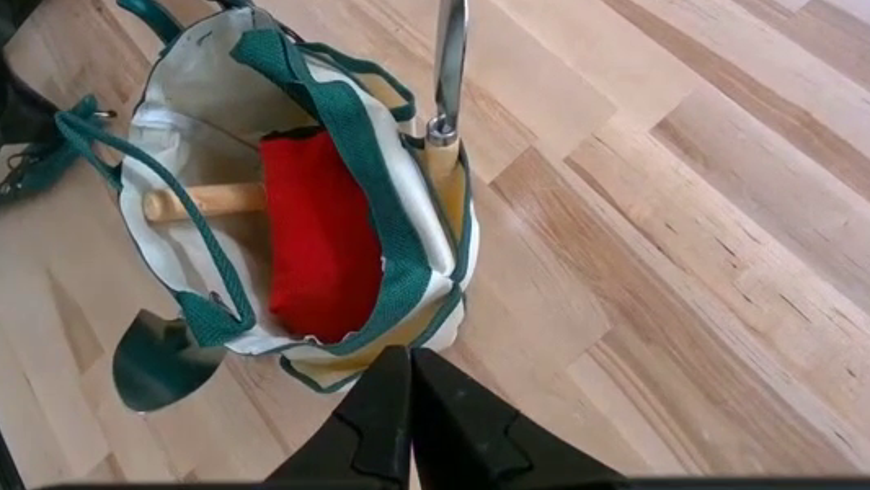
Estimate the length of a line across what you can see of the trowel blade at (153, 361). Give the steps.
True size ≈ 4.0 cm
Endpoints: (121, 339), (193, 390)
Size in the image = sqrt((193 - 121)^2 + (390 - 339)^2) = 88 px
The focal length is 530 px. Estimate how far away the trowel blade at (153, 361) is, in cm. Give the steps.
Distance from the camera = focal length * true size / size in the image = 530 * 4.0 / 88 = 24.1 cm
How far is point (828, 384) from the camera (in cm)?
27.0
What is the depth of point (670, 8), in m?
0.324
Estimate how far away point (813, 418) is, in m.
0.270
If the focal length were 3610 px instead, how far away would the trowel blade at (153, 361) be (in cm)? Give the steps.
Distance from the camera = focal length * true size / size in the image = 3610 * 4.0 / 88 = 164.1 cm
